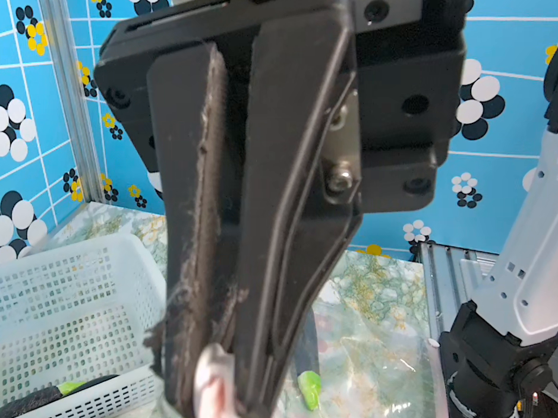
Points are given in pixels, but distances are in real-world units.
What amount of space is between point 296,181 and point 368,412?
51.6 cm

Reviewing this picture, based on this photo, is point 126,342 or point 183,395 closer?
point 183,395

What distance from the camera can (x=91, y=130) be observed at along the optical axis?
86.4cm

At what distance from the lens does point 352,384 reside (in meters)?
0.559

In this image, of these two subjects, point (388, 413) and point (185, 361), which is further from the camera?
point (388, 413)

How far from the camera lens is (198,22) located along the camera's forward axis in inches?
4.36

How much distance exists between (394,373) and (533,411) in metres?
0.146

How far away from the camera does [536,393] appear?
0.507 meters

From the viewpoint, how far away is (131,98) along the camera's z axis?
118mm

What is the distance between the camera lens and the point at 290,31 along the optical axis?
0.325ft

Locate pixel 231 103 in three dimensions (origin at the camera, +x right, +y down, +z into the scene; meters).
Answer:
(-0.014, -0.027, 0.110)

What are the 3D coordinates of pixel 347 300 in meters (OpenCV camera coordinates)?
(0.105, 0.142, 0.690)

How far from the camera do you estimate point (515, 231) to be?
435 millimetres

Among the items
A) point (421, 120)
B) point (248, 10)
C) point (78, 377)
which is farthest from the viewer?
point (78, 377)

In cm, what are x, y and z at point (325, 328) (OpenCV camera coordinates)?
(6.5, 17.2, 63.5)

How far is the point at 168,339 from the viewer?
79 mm

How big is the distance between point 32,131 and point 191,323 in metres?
0.823

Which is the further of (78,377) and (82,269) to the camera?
(82,269)

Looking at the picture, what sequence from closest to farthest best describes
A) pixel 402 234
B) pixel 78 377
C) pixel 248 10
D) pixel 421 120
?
pixel 248 10 < pixel 421 120 < pixel 78 377 < pixel 402 234

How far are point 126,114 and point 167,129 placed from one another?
0.111 feet

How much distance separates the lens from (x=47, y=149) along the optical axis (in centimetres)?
77.9

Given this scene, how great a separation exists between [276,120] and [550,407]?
1.851 ft

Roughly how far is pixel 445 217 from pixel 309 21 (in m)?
0.774
